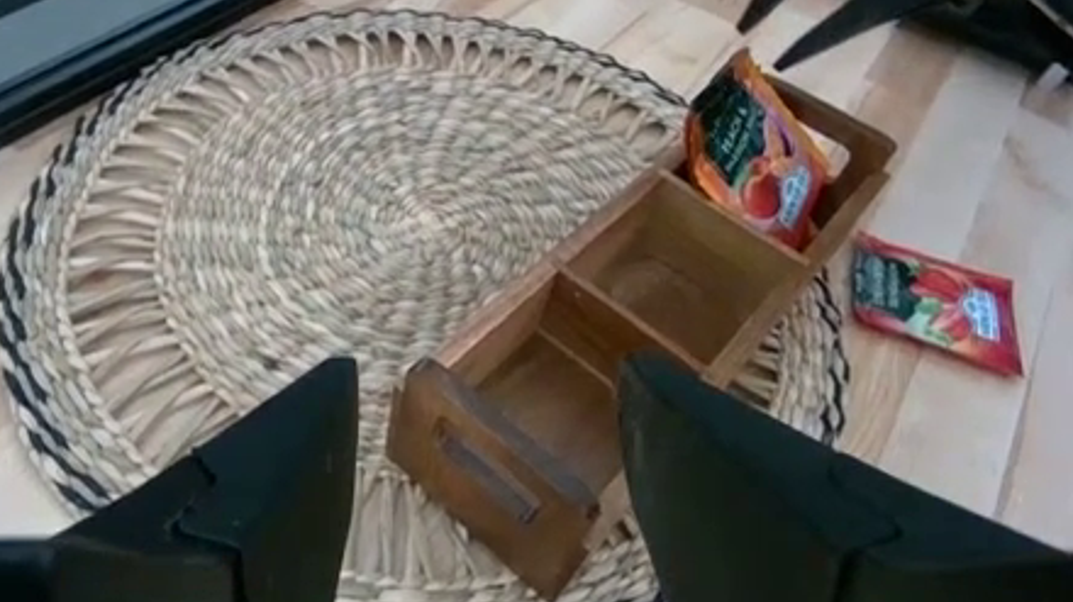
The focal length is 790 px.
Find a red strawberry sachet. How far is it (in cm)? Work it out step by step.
Location: (935, 301)
Edges: (854, 277), (1016, 331)
Apparent span = √((1016 − 854)² + (331 − 277)²) = 171 px
Actual span ≈ 7.5 cm
Distance from the camera = focal length × actual span / apparent span = 790 × 7.5 / 171 = 34.6 cm
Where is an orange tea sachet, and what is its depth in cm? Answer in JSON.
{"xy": [754, 154], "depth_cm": 33.9}
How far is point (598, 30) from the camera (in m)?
0.508
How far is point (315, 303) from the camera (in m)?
0.335
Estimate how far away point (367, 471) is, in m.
0.288
